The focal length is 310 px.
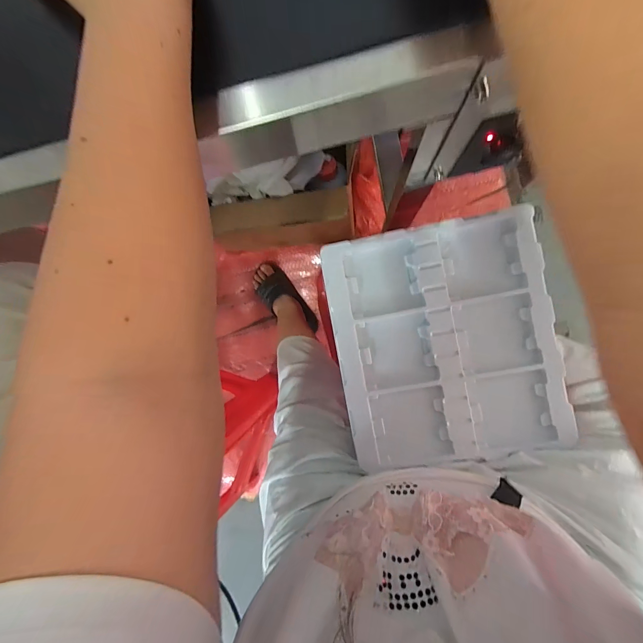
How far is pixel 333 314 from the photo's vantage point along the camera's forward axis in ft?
1.421

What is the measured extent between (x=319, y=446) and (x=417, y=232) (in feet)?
1.115

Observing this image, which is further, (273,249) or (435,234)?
(273,249)

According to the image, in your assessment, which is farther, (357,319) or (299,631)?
(357,319)

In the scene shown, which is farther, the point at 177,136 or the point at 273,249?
the point at 273,249

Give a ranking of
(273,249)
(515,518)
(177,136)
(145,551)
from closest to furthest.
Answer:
(145,551) < (177,136) < (515,518) < (273,249)

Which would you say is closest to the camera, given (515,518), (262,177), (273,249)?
(515,518)

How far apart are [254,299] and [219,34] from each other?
2.481 ft

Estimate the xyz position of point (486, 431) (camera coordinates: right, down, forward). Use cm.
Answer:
(21.9, 14.6, 41.5)

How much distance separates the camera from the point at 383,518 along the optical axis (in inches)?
8.68

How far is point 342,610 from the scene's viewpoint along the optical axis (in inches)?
6.43

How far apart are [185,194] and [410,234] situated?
0.324 meters

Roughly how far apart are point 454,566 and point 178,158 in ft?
0.911

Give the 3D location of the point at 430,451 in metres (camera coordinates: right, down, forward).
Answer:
(0.146, 0.173, 0.417)

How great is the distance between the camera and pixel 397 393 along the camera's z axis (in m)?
0.431

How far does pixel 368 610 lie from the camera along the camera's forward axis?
17.5 centimetres

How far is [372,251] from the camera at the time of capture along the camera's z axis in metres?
0.426

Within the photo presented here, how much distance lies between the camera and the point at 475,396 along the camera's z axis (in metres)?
0.418

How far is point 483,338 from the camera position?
414mm

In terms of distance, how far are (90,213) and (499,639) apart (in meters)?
0.278

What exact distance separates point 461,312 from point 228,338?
0.766m

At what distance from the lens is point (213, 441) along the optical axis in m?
0.167

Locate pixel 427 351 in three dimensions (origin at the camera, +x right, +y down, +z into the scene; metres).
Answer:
(0.145, 0.041, 0.426)
